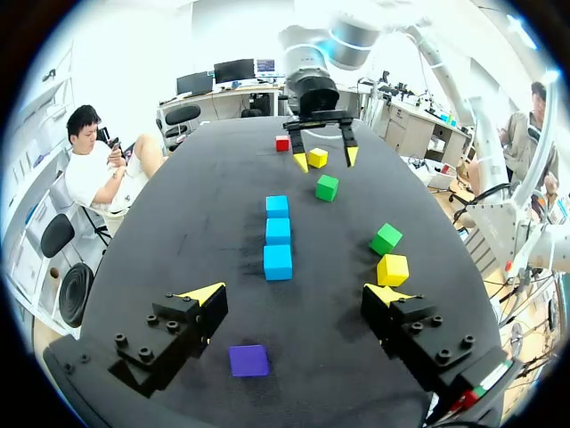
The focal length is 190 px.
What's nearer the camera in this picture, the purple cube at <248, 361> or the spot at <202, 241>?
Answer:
purple cube at <248, 361>
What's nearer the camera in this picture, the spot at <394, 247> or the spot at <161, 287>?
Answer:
spot at <161, 287>
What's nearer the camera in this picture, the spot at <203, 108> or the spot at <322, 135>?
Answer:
spot at <322, 135>
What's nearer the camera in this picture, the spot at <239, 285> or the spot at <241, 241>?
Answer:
spot at <239, 285>
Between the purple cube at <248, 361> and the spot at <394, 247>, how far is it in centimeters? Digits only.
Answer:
24.2
